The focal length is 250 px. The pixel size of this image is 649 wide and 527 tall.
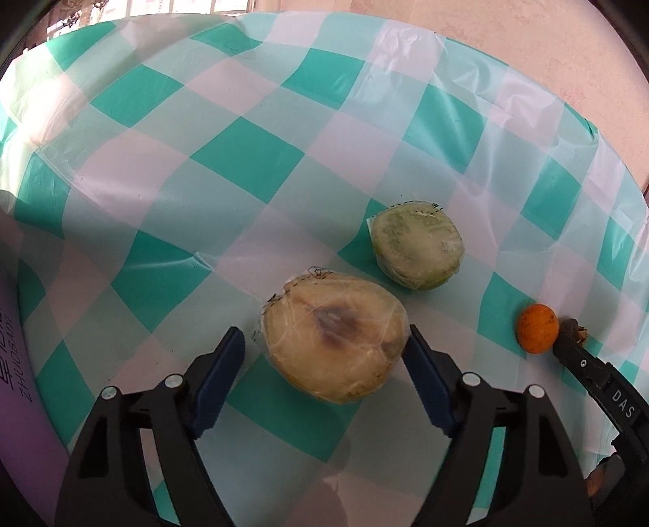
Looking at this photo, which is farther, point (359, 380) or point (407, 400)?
point (407, 400)

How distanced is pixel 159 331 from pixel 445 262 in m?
0.172

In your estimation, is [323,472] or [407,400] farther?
[407,400]

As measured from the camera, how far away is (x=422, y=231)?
0.145 m

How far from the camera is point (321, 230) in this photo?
0.156 meters

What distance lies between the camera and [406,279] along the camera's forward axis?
0.136 metres

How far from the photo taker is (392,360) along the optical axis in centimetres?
9.4

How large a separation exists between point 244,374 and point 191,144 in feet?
0.451

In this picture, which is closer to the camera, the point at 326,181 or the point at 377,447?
the point at 377,447

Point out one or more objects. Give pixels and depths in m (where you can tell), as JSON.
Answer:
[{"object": "orange", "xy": [536, 328]}, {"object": "checked tablecloth", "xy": [251, 158], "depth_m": 0.143}]

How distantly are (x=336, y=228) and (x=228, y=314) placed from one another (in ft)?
0.278

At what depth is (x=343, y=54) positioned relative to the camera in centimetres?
15.9

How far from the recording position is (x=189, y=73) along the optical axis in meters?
0.132

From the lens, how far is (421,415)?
109 millimetres

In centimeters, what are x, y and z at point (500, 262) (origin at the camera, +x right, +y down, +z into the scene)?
(14.2, -0.3, 16.7)

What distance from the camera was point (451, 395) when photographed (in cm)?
6.6

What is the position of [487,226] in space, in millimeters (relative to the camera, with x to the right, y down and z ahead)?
(130, -32, 167)

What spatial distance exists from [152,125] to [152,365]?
148 millimetres
